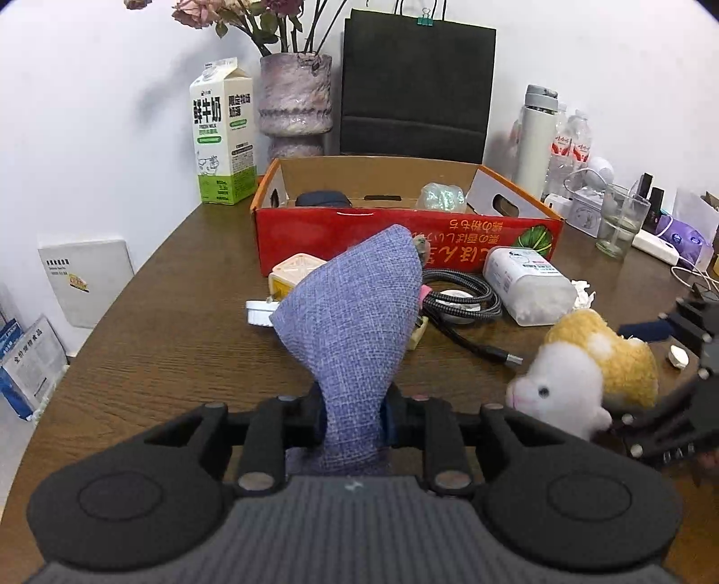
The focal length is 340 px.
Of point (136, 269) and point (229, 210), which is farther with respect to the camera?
point (136, 269)

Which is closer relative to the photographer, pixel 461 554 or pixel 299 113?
pixel 461 554

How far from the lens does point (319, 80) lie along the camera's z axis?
459 millimetres

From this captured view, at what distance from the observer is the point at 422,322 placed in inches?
10.01

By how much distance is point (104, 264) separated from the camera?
0.759m

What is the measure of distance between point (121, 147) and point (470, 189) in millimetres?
767

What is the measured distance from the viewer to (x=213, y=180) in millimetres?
465

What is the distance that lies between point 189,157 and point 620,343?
0.785 m

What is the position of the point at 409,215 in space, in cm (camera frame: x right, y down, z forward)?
(4.8, -7.6, 29.2)

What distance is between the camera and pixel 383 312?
120mm

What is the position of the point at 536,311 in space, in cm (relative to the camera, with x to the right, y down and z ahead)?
(15.9, 1.0, 26.4)

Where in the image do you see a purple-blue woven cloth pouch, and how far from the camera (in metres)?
(354, 315), 0.120 metres

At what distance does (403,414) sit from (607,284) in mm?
409

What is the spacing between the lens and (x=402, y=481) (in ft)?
0.197

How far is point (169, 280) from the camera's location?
1.022ft

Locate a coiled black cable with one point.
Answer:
[463, 301]

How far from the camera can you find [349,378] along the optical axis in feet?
0.361

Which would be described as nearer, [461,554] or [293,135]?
[461,554]

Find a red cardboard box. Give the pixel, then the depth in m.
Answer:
(330, 231), 0.293 m

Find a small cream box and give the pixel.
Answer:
(296, 270)

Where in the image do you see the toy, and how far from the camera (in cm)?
(584, 373), 16.6 cm

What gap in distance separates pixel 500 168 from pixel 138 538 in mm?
778
